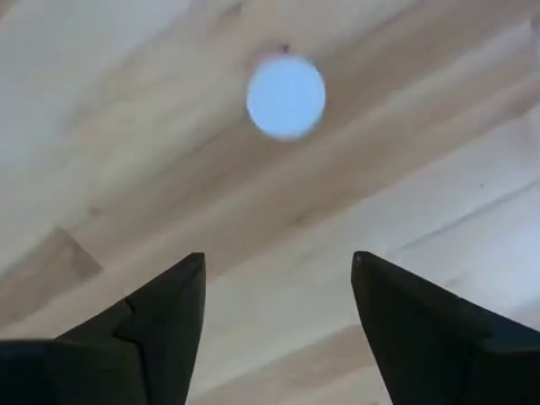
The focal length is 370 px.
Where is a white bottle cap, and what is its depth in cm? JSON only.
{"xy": [285, 91], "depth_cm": 12.7}
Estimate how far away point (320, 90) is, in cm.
12.8
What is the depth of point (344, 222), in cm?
22.3
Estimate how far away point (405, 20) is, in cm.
17.3
